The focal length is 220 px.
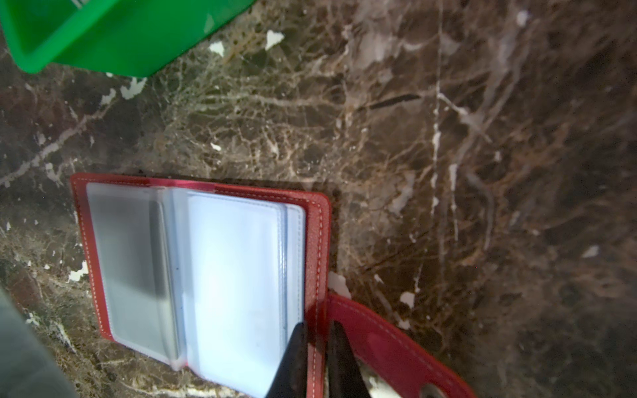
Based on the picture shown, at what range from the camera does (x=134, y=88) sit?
119mm

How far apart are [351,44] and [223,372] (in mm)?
153

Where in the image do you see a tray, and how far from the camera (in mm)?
[103,41], 81 mm

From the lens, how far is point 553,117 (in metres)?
0.066

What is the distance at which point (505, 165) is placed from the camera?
7.2 centimetres

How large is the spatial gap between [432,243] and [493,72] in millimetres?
55

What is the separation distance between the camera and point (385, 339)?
8.1 centimetres

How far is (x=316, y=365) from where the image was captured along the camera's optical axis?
0.100 meters

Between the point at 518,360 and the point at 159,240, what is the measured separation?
0.159 metres

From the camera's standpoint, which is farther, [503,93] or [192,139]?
[192,139]

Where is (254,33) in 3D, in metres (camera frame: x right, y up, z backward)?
(-0.026, 0.068, -0.093)

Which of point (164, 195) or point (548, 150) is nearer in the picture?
point (548, 150)

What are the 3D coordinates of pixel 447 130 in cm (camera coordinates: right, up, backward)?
(4.4, 2.4, -7.6)

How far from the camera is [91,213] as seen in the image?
13.0cm

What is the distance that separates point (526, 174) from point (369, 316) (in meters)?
0.070

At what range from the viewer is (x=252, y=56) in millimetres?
95

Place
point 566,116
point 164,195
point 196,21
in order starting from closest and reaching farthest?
point 566,116 < point 196,21 < point 164,195

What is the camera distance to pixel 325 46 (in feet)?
0.277
